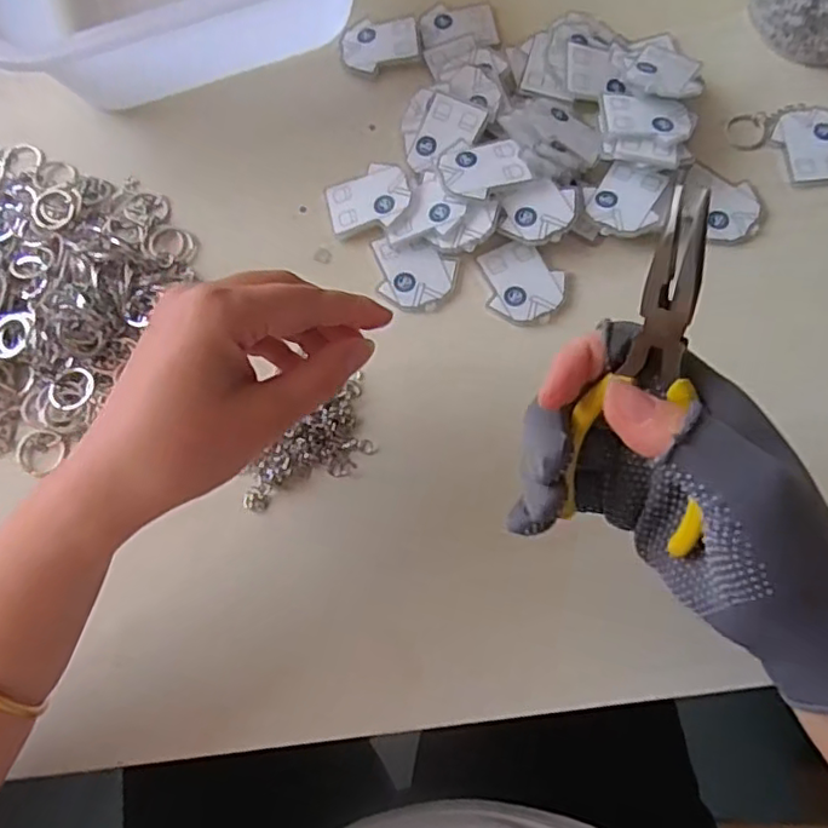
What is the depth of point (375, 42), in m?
0.461
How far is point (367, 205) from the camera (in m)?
0.418
